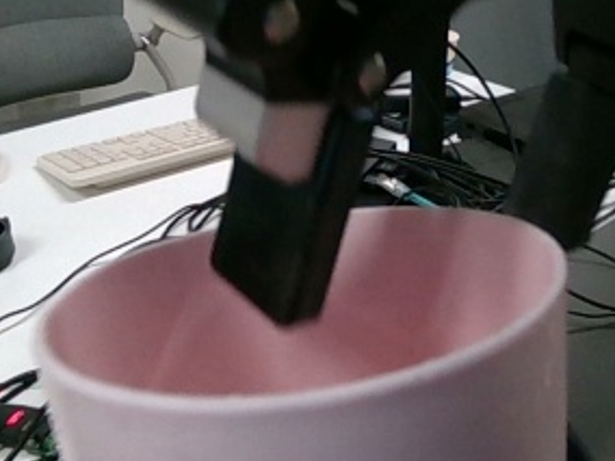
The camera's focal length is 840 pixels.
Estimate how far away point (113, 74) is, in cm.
212.5
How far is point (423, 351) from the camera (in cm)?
14.7
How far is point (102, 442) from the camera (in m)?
0.092
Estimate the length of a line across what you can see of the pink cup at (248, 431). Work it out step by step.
Actual size ≈ 6.2 cm
Edge pixels: (57, 431), (564, 431)
Apparent size = 564 - 57 = 507 px
